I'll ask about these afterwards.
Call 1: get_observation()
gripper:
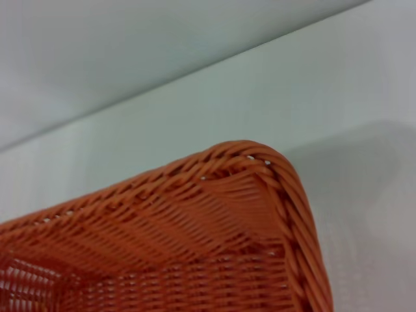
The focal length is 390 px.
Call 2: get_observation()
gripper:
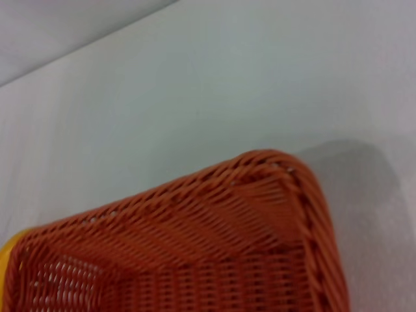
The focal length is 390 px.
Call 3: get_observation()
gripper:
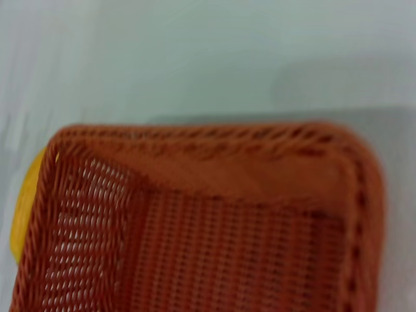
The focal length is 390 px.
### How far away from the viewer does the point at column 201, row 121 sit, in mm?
341

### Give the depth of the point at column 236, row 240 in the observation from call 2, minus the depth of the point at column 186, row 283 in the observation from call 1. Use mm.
-73

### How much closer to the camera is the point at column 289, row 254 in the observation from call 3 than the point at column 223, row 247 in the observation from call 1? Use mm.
68

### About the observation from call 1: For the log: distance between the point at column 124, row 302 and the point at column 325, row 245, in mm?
203

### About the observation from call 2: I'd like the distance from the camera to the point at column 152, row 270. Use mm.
329

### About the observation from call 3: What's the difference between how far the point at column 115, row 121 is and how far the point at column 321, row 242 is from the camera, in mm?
150

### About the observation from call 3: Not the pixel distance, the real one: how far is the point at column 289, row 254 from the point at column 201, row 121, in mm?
136

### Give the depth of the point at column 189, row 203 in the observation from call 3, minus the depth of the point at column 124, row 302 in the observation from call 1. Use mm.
-61

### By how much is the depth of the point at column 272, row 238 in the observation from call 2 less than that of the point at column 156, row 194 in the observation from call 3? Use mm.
80

